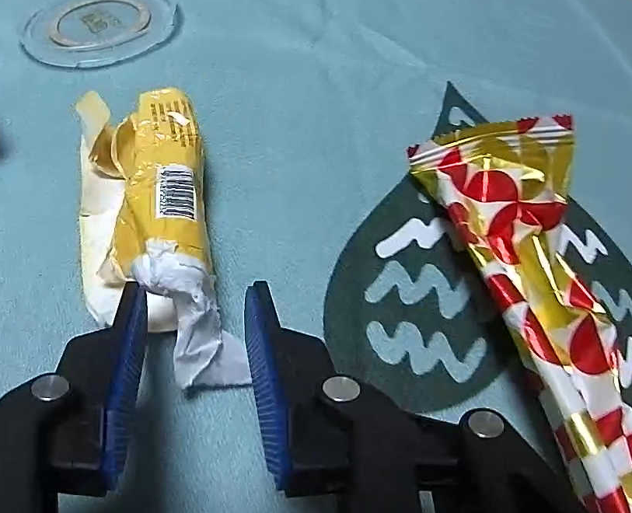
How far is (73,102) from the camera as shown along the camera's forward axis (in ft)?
0.575

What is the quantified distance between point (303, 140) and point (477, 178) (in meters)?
0.069

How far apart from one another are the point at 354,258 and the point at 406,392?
0.048 m

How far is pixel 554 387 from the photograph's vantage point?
11.9cm

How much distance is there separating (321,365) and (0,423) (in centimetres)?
5.9

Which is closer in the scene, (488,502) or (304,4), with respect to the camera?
(488,502)

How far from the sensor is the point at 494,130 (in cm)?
16.8

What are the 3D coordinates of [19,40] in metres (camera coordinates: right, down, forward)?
(-0.149, -0.110, 0.193)

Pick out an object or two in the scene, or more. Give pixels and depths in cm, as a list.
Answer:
- yellow wrapper (155, 193): 12.8 cm

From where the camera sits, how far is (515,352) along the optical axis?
15.2cm

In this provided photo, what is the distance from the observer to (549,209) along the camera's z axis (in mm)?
153

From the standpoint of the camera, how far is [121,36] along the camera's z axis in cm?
20.5

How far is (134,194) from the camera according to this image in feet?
0.417

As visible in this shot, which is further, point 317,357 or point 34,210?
point 34,210

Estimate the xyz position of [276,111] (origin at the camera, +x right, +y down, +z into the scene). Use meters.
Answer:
(-0.015, -0.060, 0.192)

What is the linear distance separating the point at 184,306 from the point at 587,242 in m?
0.167

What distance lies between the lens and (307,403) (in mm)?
82

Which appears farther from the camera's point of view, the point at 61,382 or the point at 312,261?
the point at 312,261
